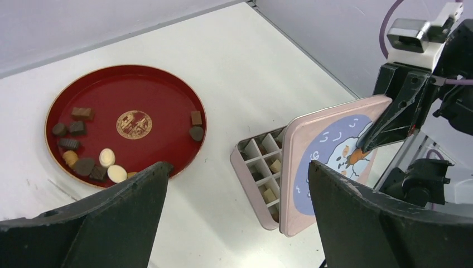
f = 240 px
Between saying the chocolate @ (68, 143) is on the photo's right and saying it is on the photo's left, which is the mistake, the second or the first? Answer: the first
In image pixel coordinates, with x growing rightward, does the lid @ (322, 134) have a larger x value than the chocolate @ (68, 143)? Answer: yes
Suppose the chocolate @ (68, 143) and the lid @ (322, 134) were shifted, keeping their distances from the camera, so it looked straight through both. Which would be at the back, the chocolate @ (68, 143) or the lid @ (322, 134)? Answer: the chocolate
